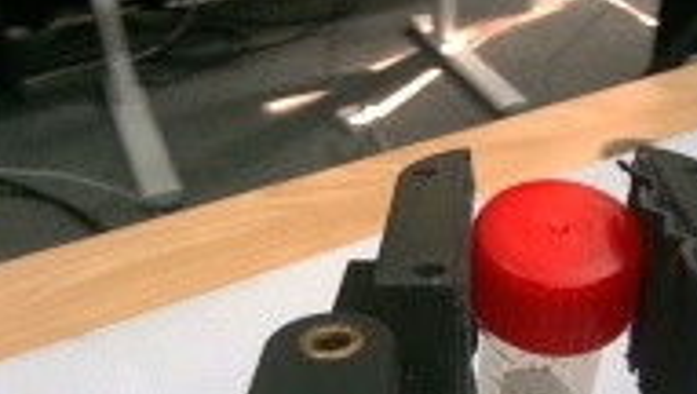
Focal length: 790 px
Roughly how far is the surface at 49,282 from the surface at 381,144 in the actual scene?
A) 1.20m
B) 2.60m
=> A
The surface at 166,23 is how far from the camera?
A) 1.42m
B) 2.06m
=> B
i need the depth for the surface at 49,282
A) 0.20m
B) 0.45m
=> B
